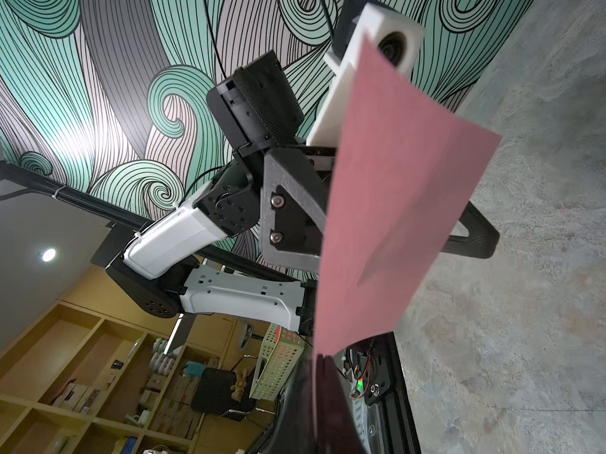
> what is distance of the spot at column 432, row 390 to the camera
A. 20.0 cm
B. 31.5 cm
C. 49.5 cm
B
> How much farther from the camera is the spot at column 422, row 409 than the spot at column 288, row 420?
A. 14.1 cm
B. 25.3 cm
B
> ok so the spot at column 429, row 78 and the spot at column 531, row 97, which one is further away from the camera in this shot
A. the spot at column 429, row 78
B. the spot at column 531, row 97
A
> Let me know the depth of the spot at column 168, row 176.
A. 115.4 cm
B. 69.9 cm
B
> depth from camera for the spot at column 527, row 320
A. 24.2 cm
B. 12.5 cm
A
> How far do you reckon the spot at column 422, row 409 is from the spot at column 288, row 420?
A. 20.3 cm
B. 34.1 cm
B
